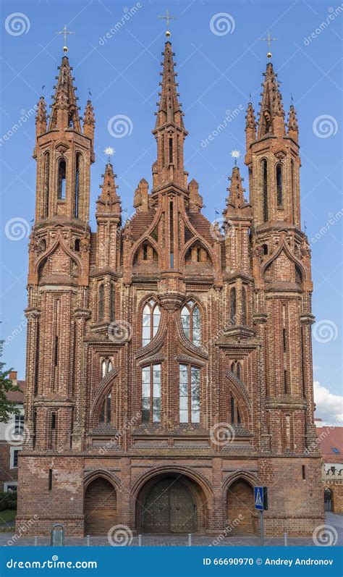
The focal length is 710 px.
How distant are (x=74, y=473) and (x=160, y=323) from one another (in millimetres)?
7748

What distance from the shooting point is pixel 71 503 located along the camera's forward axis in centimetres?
2980

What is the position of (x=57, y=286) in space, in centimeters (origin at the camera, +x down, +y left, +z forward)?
(-10, 517, 3203)

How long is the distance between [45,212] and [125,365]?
8435mm

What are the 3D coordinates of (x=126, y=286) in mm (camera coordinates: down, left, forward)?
(-101, 2064, 32750)

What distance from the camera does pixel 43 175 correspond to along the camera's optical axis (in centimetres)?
3441

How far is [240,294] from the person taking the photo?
32.8 meters

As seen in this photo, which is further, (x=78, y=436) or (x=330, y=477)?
(x=330, y=477)

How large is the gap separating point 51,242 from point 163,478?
11922 mm

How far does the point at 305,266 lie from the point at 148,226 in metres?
7.89

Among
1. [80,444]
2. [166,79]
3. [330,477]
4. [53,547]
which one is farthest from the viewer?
[330,477]

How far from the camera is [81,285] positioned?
3238 centimetres

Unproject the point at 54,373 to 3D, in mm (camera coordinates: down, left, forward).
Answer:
(3772, 5163, 31203)

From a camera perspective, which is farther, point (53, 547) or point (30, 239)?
point (30, 239)

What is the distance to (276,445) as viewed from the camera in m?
31.5

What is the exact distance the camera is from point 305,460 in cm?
3142

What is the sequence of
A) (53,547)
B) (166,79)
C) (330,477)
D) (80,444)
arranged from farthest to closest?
(330,477) → (166,79) → (80,444) → (53,547)

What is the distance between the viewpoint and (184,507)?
31.9 metres

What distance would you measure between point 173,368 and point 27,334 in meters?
6.76

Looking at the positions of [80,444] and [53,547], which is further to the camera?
[80,444]

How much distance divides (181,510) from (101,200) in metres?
14.7

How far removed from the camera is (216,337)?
108 feet

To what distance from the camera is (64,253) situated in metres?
32.8
